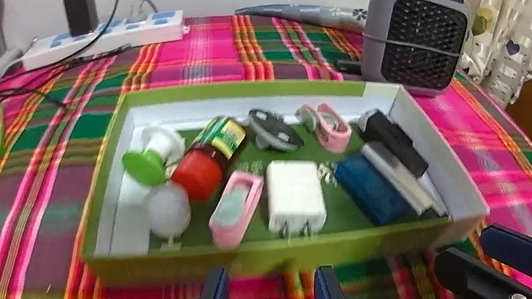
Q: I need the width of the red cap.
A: 27 mm
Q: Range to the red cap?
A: 174 mm
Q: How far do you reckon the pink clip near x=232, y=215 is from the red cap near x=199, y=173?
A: 33 mm
